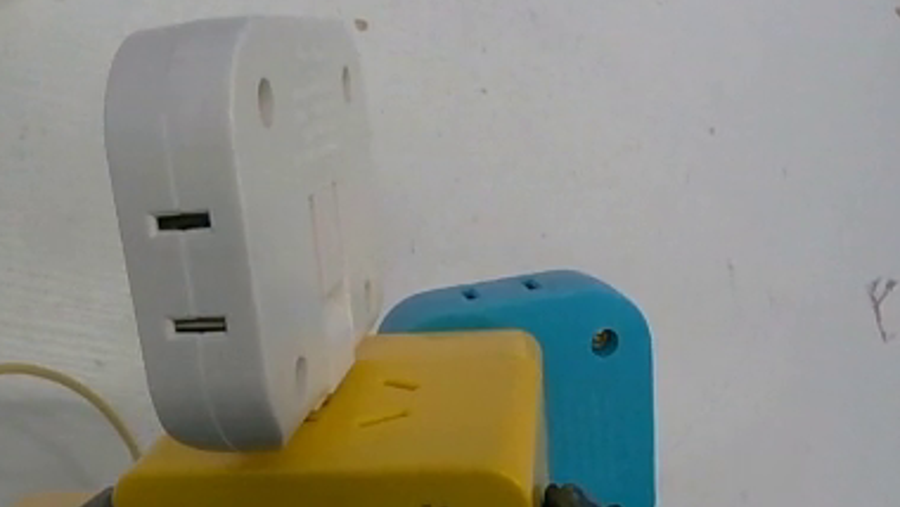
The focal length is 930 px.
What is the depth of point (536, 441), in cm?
14.4
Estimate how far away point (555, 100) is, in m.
0.468
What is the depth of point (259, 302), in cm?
11.3
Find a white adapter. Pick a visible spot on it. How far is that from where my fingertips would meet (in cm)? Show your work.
Where the fingertips would meet: at (347, 501), depth ≈ 14.8 cm
White adapter: at (233, 114), depth ≈ 10.7 cm
Ahead = object depth - fingertip depth = 10.7 - 14.8 = -4.1 cm
Right of the fingertips ≈ -1.1 cm
Down from the fingertips ≈ -5.2 cm
Distance = √(ahead² + right² + down²) = √((-4.1)² + (-1.1)² + (-5.2)²) = 6.7 cm
